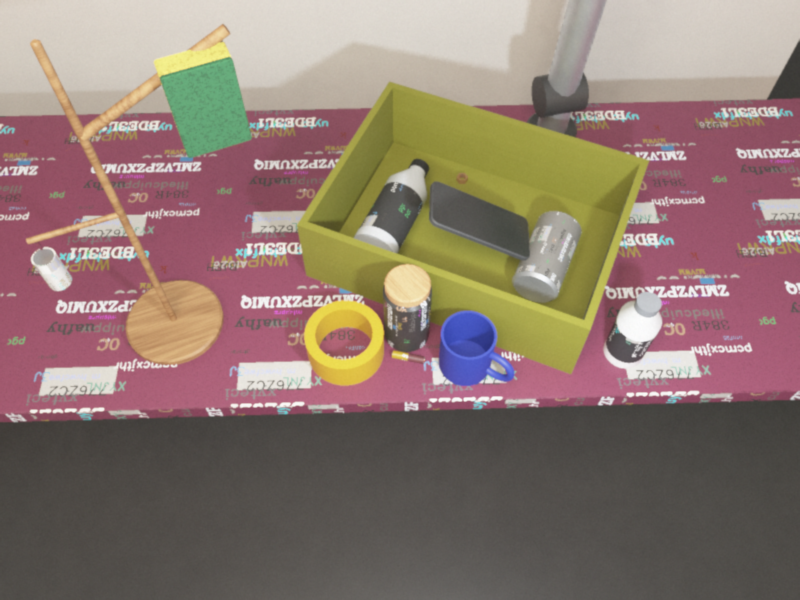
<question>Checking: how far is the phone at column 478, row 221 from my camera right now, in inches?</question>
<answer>Approx. 39.9 in.</answer>
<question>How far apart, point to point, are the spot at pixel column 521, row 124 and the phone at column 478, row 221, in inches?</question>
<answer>Approx. 7.1 in.</answer>
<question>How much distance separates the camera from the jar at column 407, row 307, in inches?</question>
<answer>Approx. 36.5 in.</answer>
